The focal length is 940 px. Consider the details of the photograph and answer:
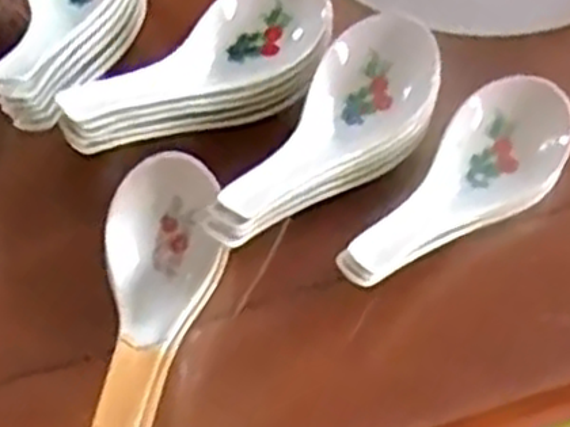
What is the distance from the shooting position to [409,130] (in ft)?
1.243

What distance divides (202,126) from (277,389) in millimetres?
112

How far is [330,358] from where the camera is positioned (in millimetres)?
385

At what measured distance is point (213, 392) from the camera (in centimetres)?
37.8

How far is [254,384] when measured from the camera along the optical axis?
380 millimetres

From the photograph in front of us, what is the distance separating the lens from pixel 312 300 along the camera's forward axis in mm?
388

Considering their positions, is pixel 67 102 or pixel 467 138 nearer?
pixel 67 102

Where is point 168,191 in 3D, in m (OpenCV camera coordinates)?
(-0.047, -0.009, 0.383)

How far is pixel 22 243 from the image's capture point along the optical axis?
39.7cm

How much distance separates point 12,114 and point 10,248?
0.210 ft

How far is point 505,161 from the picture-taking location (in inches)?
15.41

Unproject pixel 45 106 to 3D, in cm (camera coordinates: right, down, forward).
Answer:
(-9.2, -4.1, 36.3)

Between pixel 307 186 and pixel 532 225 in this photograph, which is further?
pixel 532 225

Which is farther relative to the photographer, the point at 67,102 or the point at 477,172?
the point at 477,172

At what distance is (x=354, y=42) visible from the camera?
39.7cm

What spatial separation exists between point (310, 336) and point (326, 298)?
1.7 cm

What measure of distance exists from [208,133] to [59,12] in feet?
0.281

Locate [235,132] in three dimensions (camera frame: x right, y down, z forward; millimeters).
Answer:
(-21, -35, 406)

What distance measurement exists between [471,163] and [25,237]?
7.48 inches

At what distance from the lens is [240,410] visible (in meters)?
0.378

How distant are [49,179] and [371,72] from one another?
0.145 m
